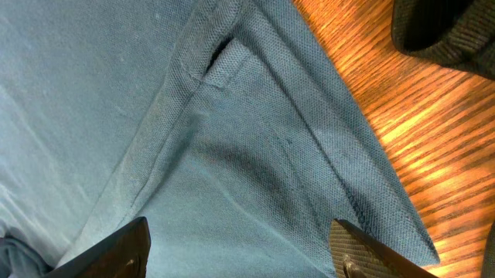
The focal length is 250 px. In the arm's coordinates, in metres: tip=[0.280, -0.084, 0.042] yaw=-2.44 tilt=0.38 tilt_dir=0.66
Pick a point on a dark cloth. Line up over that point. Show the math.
Dark cloth: at (448, 28)
Spot straight below the gripper: (278, 170)
Error right in the picture ≈ 0.054 m
Error up in the picture ≈ 0.071 m
Picture right, in the arm's axes = (cos(yaw), sin(yaw)) = (cos(-2.44), sin(-2.44)) = (-0.764, -0.645)
Picture up, in the arm's axes = (-sin(yaw), cos(yaw)) = (0.645, -0.764)
Move = error right · picture right + error up · picture up = 0.054 · (-0.764, -0.645) + 0.071 · (0.645, -0.764) = (0.005, -0.089) m
Goal = tip + move = (0.280, -0.084) + (0.005, -0.089) = (0.285, -0.173) m
Length of the move = √(0.005² + (-0.089)²) = 0.089 m
Lined up before moving (within 0.02 m)? 0.089 ≥ 0.02, so no
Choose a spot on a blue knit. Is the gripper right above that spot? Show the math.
Blue knit: at (231, 154)
Spot straight below the gripper: (278, 170)
Error right in the picture ≈ -0.028 m
Error up in the picture ≈ 0.004 m
Picture right, in the arm's axes = (cos(yaw), sin(yaw)) = (cos(-2.44), sin(-2.44)) = (-0.764, -0.645)
Picture up, in the arm's axes = (-sin(yaw), cos(yaw)) = (0.645, -0.764)
Move = error right · picture right + error up · picture up = -0.028 · (-0.764, -0.645) + 0.004 · (0.645, -0.764) = (0.024, 0.015) m
Goal = tip + move = (0.280, -0.084) + (0.024, 0.015) = (0.304, -0.069) m
Length of the move = √(0.024² + 0.015²) = 0.028 m
Lined up (within 0.02 m)? 0.028 ≥ 0.02, so no
